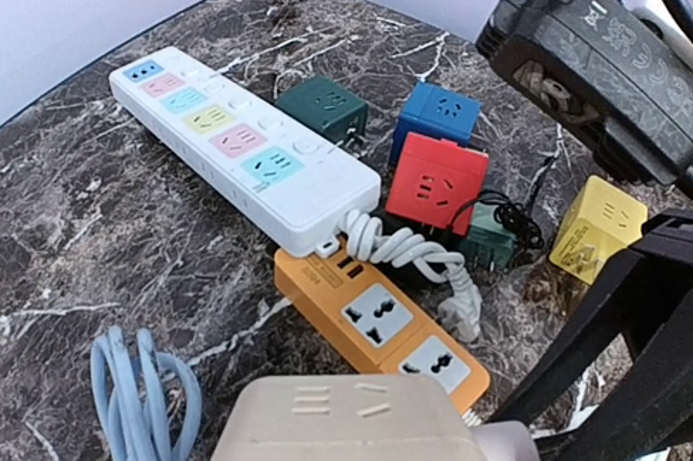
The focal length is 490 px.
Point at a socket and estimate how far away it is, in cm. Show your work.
Pixel: (359, 311)
Edges: (299, 258), (466, 409)
Size in the image = sqrt((466 - 299)**2 + (409 - 258)**2) = 225 px
Real size ~ 14.1 cm
Depth = focal length * real size / size in the image = 490 * 14.1 / 225 = 30.7 cm
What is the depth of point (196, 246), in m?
0.353
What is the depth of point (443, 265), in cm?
32.2
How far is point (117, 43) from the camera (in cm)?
51.9
